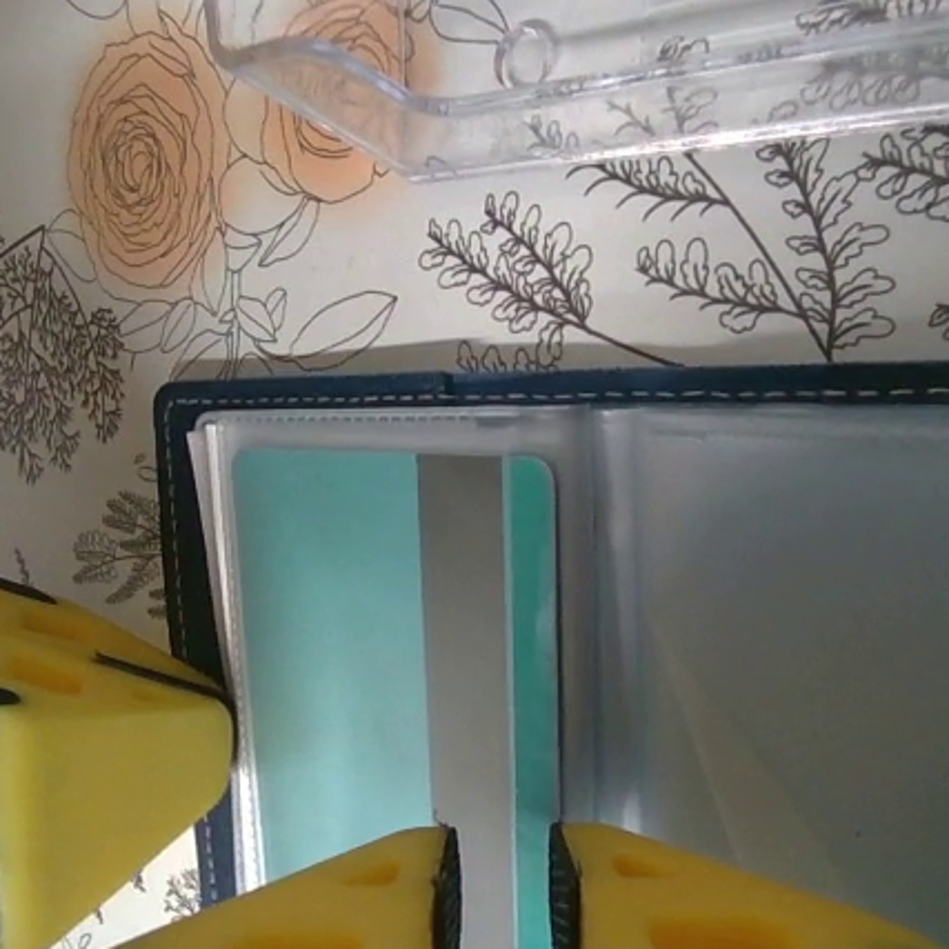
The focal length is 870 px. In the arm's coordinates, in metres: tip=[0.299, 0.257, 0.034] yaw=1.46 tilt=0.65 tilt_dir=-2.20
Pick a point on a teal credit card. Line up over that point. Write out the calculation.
Teal credit card: pixel (334, 667)
Where the gripper would land: (551, 827)
Error right in the image ≈ -0.035 m
Error up in the image ≈ 0.013 m
Image right, in the arm's axes = (cos(yaw), sin(yaw)) = (cos(1.46), sin(1.46)) = (0.111, 0.994)
Image up, in the arm's axes = (-sin(yaw), cos(yaw)) = (-0.994, 0.111)
Move = error right · image right + error up · image up = -0.035 · (0.111, 0.994) + 0.013 · (-0.994, 0.111) = (-0.017, -0.033) m
Goal = tip + move = (0.299, 0.257) + (-0.017, -0.033) = (0.282, 0.224) m
Distance to move = √((-0.017)² + (-0.033)²) = 0.037 m
Already lined up (within 0.02 m)? 0.037 ≥ 0.02, so no
